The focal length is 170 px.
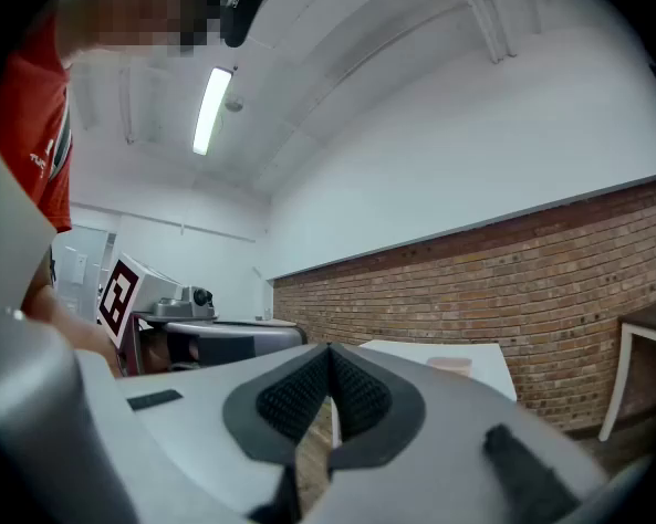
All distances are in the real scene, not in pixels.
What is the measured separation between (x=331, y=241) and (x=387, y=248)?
668 mm

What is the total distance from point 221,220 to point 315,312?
248.3 cm

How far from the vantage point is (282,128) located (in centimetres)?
204.0

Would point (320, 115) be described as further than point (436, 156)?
Yes

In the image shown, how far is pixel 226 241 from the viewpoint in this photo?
2.846m

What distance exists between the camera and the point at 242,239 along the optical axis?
3.065 metres

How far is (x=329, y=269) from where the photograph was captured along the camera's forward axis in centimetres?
200.7

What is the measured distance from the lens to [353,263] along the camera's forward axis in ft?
5.646

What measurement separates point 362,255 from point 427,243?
58.7cm

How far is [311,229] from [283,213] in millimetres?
1058

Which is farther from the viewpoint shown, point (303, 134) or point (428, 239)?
point (303, 134)

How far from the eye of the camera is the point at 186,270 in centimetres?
232.4

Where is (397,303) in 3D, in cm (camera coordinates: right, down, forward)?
(56.6, 33.8, 128.4)

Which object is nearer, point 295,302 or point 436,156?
point 436,156

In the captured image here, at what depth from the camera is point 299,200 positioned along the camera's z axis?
2531 mm

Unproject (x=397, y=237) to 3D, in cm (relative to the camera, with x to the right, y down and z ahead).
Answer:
(53.5, -19.1, 122.5)

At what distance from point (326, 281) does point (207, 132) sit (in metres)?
2.520

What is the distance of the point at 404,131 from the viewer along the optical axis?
126.1cm

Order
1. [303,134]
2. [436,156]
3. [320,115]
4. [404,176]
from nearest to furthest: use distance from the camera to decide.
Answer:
[436,156]
[404,176]
[320,115]
[303,134]

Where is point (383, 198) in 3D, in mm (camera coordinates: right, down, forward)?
(482, -555, 1369)

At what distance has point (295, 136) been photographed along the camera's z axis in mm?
2177

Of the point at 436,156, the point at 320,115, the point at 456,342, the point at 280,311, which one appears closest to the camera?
the point at 456,342

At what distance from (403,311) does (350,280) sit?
64.3 centimetres
